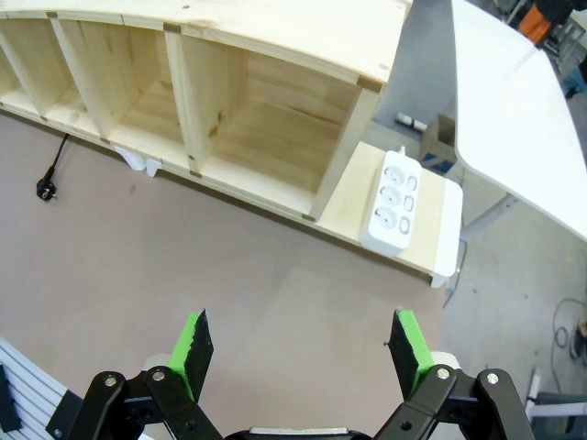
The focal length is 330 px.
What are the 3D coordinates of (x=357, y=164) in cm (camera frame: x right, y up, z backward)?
(11.2, 11.2, -57.7)

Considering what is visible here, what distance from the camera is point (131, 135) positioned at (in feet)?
1.667

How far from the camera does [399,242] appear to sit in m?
0.477

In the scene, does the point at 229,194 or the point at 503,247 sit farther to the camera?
the point at 503,247

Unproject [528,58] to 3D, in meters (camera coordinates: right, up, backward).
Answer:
(1.081, 0.781, -1.111)

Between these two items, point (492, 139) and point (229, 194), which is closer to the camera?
point (229, 194)

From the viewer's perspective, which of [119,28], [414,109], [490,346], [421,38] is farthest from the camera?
[421,38]

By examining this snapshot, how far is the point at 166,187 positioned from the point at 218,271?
0.595 ft

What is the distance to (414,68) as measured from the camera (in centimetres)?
223.4

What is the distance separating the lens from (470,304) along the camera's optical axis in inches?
60.30

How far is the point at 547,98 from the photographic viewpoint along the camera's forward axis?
98.2 centimetres

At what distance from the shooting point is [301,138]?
551mm

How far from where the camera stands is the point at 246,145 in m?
0.530

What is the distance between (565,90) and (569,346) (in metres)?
2.626

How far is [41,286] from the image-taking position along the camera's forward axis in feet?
1.463

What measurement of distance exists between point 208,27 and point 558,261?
2.450m

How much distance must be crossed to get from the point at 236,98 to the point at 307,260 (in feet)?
0.960
